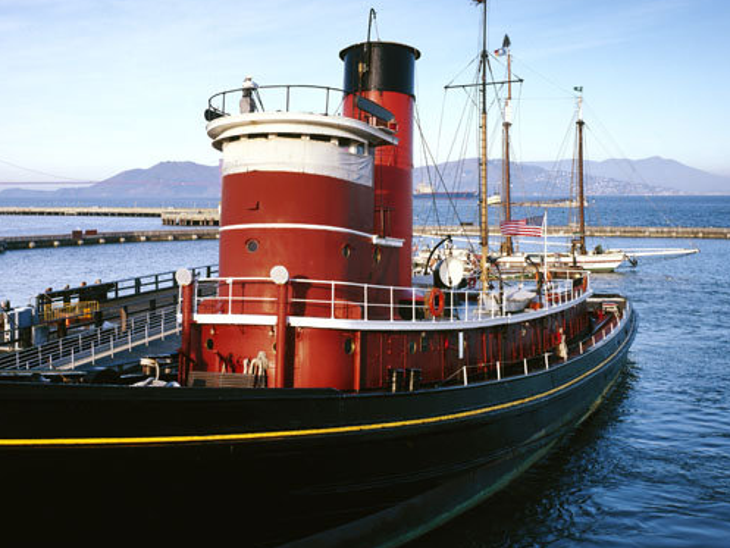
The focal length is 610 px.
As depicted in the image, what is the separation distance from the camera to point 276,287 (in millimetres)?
10612

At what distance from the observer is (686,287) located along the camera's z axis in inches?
2352

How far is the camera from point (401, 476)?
11188 mm

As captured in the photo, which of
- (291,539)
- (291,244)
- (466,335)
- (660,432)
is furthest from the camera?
(660,432)

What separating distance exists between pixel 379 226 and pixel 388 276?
120cm

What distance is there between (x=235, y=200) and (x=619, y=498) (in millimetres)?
11663

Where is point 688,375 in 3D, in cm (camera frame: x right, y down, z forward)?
(1375, 449, 2896)

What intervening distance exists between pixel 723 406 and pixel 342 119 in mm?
19387

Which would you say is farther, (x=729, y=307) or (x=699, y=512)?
(x=729, y=307)

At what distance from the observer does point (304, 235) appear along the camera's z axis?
11.5m

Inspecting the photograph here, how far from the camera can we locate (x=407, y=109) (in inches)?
593

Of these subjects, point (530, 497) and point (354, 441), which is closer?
point (354, 441)

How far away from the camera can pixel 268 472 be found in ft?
28.9

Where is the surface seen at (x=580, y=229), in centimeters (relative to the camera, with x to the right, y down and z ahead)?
(2098, -423, 6586)

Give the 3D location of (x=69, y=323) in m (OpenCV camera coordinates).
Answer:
(-10.04, 1.67, 19.50)

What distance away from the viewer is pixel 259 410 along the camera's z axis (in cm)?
851

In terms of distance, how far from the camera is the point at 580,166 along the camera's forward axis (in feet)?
198

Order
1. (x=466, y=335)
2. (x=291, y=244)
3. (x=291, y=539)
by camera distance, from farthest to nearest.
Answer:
1. (x=466, y=335)
2. (x=291, y=244)
3. (x=291, y=539)

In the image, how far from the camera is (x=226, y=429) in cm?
820

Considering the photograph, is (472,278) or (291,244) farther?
(472,278)

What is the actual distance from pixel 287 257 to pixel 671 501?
11.1m

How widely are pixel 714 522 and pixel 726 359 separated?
19.8 meters

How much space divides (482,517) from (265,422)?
25.0 ft
